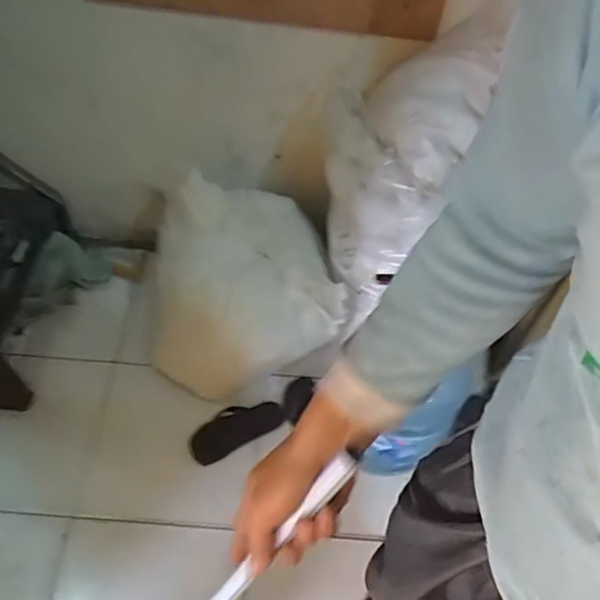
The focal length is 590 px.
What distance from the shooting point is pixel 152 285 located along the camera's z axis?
5.223ft

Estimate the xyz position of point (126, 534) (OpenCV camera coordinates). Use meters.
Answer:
(-0.365, 0.494, 1.234)

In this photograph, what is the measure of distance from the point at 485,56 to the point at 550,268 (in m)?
0.745

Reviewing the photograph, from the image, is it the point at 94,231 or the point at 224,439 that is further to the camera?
the point at 94,231

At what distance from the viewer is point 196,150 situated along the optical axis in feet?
4.397

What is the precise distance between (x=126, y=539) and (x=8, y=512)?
0.258 meters

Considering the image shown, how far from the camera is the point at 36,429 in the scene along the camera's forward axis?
1.325 metres

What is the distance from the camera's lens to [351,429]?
467mm

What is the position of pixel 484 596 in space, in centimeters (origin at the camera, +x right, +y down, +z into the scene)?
(16.0, 25.8, 51.0)

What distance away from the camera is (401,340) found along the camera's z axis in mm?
441

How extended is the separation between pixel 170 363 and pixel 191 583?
1.492 ft

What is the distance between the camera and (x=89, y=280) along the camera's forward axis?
4.966 feet

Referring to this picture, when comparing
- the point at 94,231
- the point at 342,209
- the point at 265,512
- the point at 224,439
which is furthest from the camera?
the point at 94,231

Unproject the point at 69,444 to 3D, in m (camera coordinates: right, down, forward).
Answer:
(-0.520, 0.324, 1.321)

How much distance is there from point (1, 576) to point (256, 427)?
596 mm

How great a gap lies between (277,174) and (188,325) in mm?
451

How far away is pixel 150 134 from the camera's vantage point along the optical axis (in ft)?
4.198

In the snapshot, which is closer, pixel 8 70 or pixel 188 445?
pixel 8 70

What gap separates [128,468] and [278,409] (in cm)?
36.3

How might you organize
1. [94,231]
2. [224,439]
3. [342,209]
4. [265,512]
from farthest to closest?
[94,231] → [224,439] → [342,209] → [265,512]

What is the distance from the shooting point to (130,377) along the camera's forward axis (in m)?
1.431

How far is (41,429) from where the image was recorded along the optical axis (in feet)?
4.349

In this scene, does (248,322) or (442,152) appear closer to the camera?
(442,152)
